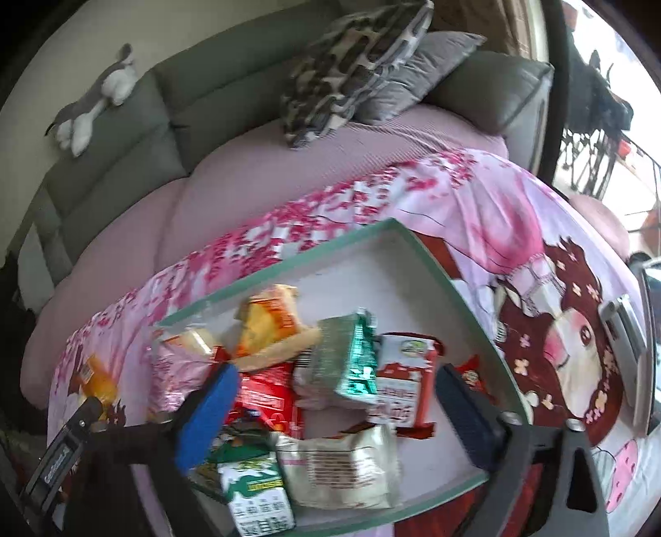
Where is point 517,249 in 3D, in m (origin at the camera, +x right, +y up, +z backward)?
(0.193, 0.024, -0.212)

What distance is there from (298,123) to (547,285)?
1.602 feet

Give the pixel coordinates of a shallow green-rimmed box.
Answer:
(417, 248)

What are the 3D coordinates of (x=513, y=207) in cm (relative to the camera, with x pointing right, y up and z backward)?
(22.4, 8.0, -24.9)

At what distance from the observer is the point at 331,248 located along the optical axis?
9.89 inches

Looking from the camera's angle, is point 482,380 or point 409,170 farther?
point 409,170

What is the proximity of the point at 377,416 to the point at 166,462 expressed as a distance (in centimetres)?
12.7

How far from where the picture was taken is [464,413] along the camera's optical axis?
6.9cm

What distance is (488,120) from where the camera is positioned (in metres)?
0.400

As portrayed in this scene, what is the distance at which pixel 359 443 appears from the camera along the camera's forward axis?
127 millimetres

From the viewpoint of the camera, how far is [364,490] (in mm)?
112

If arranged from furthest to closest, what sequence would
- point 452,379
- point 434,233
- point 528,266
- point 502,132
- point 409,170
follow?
point 502,132, point 409,170, point 434,233, point 528,266, point 452,379

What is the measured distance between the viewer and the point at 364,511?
0.375 feet

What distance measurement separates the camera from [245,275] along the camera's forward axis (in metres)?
0.290

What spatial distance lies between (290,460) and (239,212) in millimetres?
362

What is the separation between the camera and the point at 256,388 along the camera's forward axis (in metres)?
0.157

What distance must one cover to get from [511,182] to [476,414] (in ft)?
1.133

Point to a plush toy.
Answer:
[94, 103]

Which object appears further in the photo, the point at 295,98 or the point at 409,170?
the point at 295,98
